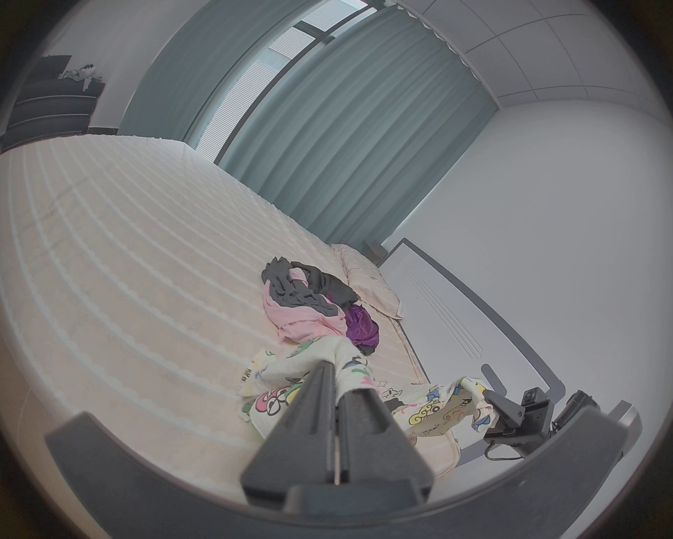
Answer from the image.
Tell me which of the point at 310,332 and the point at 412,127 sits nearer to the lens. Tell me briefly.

Looks like the point at 310,332.

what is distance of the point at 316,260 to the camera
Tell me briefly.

Estimated at 100.6 centimetres.

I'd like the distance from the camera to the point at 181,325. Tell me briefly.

It's 26.9 centimetres away.

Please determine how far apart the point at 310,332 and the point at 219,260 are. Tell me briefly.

roughly 33.3 centimetres

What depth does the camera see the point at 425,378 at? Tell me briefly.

It's 71.9 centimetres away.

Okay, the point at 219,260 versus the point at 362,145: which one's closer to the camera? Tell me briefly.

Pretty sure it's the point at 219,260.

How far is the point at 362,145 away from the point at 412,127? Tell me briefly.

Straight line: 53.1 centimetres.

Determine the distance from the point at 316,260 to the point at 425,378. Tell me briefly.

About 81.8 centimetres, straight-line.

